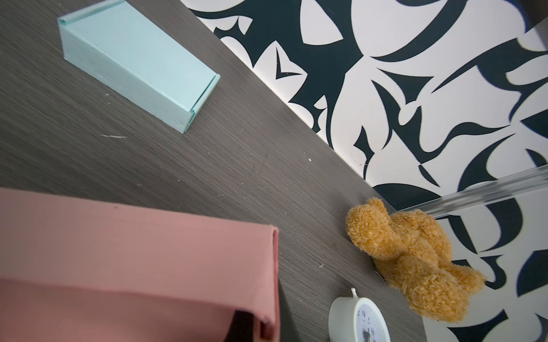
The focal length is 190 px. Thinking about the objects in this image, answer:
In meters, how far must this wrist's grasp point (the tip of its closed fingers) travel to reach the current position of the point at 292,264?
0.21

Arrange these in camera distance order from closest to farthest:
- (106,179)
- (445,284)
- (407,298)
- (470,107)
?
(106,179) < (445,284) < (407,298) < (470,107)

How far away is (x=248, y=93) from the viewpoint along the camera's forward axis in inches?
16.12

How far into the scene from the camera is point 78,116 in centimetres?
20.7

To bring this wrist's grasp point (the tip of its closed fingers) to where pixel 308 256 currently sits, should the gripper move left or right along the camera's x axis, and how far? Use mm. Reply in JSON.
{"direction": "right", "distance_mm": 78}

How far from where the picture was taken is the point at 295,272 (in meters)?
0.29

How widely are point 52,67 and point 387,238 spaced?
510mm

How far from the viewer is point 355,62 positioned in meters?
0.43

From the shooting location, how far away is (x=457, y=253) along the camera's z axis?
0.50 meters

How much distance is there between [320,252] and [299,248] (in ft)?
0.17

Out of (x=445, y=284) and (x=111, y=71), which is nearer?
(x=111, y=71)

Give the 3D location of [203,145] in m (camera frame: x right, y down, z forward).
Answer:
(-0.086, -0.038, 0.286)

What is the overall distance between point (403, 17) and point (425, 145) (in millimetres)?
297

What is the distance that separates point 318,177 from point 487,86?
381mm

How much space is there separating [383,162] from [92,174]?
0.65 meters

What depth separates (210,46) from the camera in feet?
1.32

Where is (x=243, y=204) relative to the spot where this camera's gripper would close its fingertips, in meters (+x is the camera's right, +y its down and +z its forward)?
(-0.025, -0.007, 0.188)

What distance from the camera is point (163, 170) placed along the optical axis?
236 millimetres

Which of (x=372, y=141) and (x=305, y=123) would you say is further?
(x=372, y=141)

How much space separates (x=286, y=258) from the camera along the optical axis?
0.937 ft

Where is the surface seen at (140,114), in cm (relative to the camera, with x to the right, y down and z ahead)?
(-15.7, -7.2, 25.0)

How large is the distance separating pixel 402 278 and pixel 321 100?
0.39 metres

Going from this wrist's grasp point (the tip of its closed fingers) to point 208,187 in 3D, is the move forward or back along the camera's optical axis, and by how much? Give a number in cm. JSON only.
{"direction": "forward", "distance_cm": 16.7}

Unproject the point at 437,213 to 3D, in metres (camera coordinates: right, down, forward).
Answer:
(0.535, 0.116, 0.581)

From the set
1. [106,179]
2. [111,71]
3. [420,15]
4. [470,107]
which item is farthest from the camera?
[470,107]

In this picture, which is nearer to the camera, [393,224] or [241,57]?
[393,224]

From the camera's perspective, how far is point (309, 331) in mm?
258
